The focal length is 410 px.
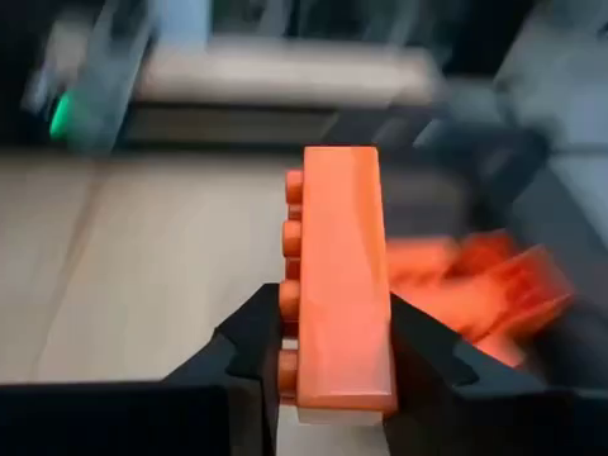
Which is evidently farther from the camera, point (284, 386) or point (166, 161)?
point (166, 161)

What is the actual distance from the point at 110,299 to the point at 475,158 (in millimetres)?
295

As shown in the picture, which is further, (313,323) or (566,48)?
(566,48)

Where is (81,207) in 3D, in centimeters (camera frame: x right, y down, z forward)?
(-16.1, -1.5, 29.0)

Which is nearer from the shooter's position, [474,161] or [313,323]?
[313,323]

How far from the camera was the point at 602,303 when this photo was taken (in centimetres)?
23.3

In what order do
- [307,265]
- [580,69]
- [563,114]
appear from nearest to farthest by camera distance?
[307,265] → [563,114] → [580,69]

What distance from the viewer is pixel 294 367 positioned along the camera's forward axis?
0.255ft

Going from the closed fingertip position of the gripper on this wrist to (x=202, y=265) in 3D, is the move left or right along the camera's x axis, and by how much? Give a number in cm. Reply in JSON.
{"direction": "left", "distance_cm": 7.7}

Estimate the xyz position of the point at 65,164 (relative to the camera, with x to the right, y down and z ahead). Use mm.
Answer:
(-188, -50, 313)

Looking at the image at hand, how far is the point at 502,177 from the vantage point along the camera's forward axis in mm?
320

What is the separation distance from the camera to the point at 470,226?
33.0 cm

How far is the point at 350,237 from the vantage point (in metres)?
0.10

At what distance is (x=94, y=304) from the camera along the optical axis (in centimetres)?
24.5

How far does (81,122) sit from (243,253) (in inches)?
6.61

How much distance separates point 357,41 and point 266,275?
195.6cm

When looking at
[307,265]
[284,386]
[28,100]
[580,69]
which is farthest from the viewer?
[580,69]

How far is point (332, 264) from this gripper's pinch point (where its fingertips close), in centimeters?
2.0

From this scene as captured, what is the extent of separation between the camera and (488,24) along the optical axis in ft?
6.48

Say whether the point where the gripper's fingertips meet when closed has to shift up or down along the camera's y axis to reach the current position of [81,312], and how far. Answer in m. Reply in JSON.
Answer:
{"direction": "down", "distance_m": 0.032}

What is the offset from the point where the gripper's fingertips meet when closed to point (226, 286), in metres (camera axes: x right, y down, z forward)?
(-0.059, 0.020, 0.156)

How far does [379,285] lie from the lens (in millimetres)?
90

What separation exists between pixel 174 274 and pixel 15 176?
5.99 inches

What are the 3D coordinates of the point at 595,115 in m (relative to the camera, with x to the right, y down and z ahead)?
(1.484, -0.570, 2.099)

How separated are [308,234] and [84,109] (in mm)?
295

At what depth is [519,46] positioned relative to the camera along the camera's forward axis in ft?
8.09

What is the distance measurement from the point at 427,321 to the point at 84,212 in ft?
0.91
